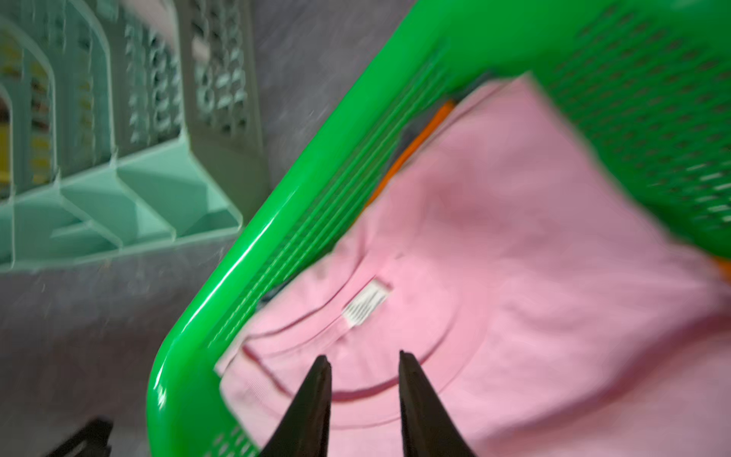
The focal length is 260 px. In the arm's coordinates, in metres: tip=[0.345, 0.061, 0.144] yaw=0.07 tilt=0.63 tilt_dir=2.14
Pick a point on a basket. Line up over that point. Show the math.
Basket: at (133, 160)
Spot straight below the gripper: (402, 315)
Error right in the picture ≈ -0.210 m
Error up in the picture ≈ 0.106 m
Picture right, in the arm's axes = (cos(yaw), sin(yaw)) = (cos(0.07), sin(0.07)) = (0.998, 0.070)
Picture up, in the arm's axes = (-sin(yaw), cos(yaw)) = (-0.070, 0.998)
Move = error right * picture right + error up * picture up = -0.210 * (0.998, 0.070) + 0.106 * (-0.070, 0.998) = (-0.217, 0.091) m
New position = tip + move = (0.345, 0.061) + (-0.217, 0.091) = (0.128, 0.152) m
Distance to move = sqrt((-0.217)^2 + 0.091^2) = 0.235 m
Lined up to begin with (within 0.02 m)? 0.235 >= 0.02, so no
